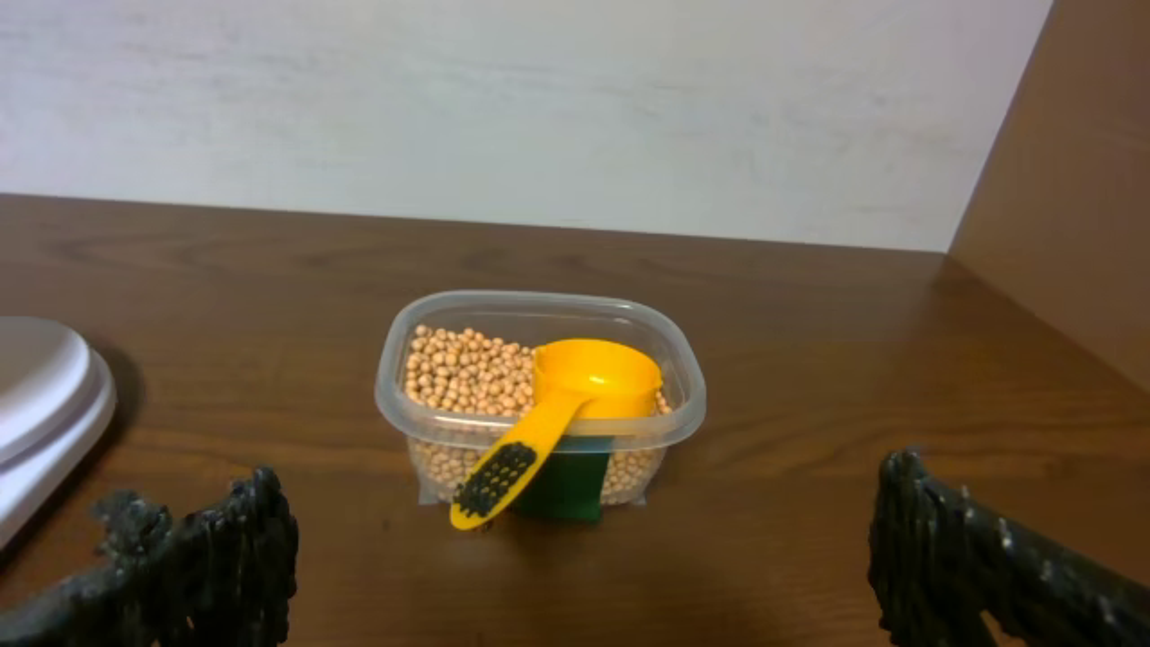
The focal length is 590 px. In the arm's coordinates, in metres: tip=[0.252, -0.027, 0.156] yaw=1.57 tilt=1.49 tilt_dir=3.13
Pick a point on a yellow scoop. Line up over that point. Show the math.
Yellow scoop: pixel (597, 378)
Where the gripper would land: below the image
Offset right in the image ~ 0.023 m
Offset up in the image ~ 0.185 m
Image right, in the arm's axes = (cos(yaw), sin(yaw)) = (cos(1.57), sin(1.57)) = (0.001, 1.000)
Image up, in the arm's axes = (-sin(yaw), cos(yaw)) = (-1.000, 0.001)
Move = offset right * image right + offset up * image up = 0.023 * (0.001, 1.000) + 0.185 * (-1.000, 0.001) = (-0.185, 0.023) m
Target = tip + move = (0.252, -0.027) + (-0.185, 0.023) = (0.067, -0.004) m
Length of the move = sqrt((-0.185)**2 + 0.023**2) = 0.186 m
Lined up before the move (within 0.02 m)? 0.186 >= 0.02, so no
